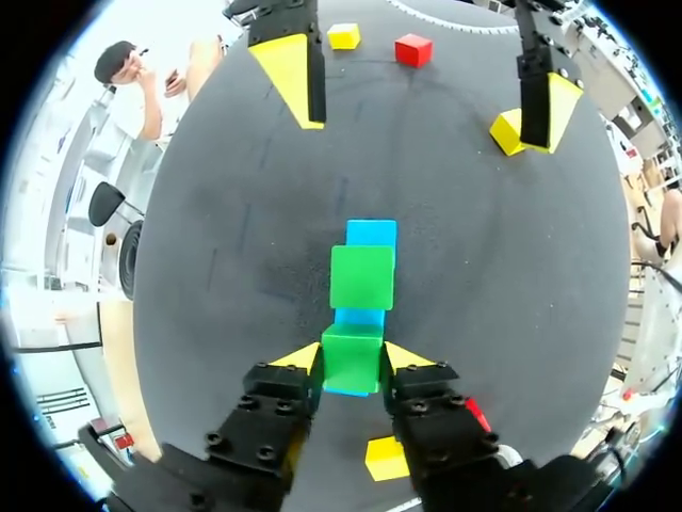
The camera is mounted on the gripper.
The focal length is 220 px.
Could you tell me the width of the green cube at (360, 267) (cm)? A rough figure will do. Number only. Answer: 3
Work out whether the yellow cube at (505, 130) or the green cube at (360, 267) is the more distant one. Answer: yellow cube
